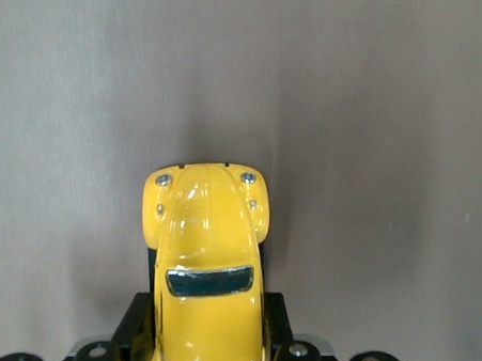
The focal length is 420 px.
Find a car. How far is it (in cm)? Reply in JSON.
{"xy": [205, 212], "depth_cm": 14.0}
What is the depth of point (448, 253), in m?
0.18
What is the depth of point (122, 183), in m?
0.16
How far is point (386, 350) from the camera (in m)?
0.18
